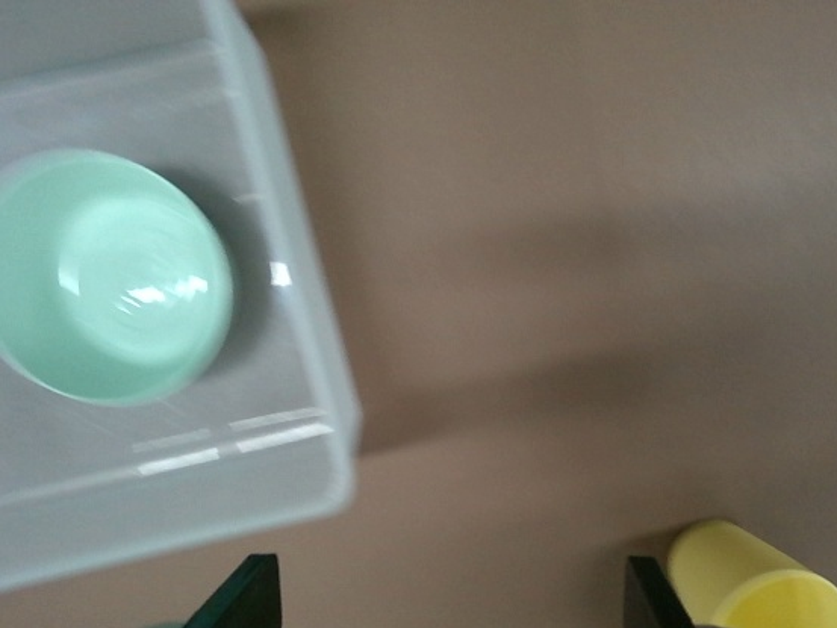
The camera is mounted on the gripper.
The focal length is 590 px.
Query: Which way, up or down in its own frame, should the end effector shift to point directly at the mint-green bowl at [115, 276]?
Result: Up.
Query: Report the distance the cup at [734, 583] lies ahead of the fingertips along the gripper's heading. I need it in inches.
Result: Approximately 5.3 inches.
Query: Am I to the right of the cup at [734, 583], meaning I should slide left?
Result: No.
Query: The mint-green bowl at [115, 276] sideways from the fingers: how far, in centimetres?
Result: Left by 19.7 centimetres.
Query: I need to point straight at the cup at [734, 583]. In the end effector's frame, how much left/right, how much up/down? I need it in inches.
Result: Right by 5.4 inches, down by 2.4 inches.
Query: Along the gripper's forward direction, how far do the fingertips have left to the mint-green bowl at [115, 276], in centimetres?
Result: Approximately 16.8 centimetres.
